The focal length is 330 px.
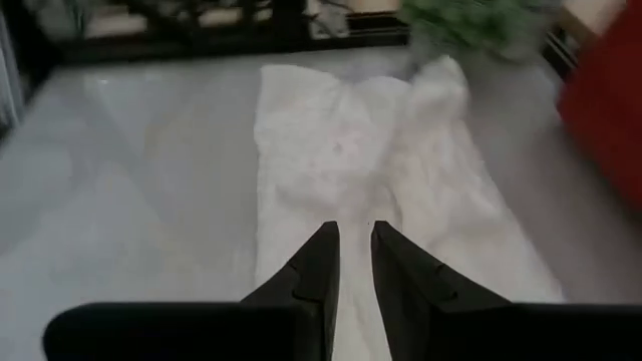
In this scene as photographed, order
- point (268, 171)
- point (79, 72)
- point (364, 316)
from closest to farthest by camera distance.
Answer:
point (364, 316), point (268, 171), point (79, 72)

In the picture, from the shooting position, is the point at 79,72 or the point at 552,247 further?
the point at 79,72

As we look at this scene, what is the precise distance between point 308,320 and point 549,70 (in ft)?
1.807

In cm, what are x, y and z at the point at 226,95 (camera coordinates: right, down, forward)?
(-13.1, -11.7, 43.8)

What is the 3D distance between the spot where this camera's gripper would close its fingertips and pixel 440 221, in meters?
0.194

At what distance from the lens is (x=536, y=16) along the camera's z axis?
39.1 centimetres

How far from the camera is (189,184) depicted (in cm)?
34.9

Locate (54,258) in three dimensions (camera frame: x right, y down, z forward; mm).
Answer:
(-254, 73, 304)

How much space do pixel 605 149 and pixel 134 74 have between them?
594mm

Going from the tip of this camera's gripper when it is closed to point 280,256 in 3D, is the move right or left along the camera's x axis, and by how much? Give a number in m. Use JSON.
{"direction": "left", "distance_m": 0.048}

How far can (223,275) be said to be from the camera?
0.282 m

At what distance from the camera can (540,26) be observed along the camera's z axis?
405 millimetres

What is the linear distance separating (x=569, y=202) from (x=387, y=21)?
0.338 meters

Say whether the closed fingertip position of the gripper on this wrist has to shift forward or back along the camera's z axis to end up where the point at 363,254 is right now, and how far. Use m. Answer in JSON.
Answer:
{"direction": "forward", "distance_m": 0.166}

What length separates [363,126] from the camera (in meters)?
0.361

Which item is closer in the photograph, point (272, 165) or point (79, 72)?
point (272, 165)

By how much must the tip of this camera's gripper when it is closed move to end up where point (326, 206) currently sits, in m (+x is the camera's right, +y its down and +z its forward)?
(-0.007, 0.004, 0.196)

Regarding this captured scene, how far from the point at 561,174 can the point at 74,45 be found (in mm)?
645

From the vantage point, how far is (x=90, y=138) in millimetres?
405

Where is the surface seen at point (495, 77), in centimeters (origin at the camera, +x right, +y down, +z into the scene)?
(24.0, -14.5, 44.7)

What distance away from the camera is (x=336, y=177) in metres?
0.325

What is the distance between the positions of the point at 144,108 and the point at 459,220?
41.2 cm

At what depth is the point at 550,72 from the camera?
45.2 centimetres

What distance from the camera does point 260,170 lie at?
13.56 inches

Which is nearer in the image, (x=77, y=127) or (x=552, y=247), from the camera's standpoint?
(x=552, y=247)

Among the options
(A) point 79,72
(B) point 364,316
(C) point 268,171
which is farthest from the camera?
(A) point 79,72

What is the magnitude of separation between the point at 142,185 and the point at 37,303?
0.447 feet
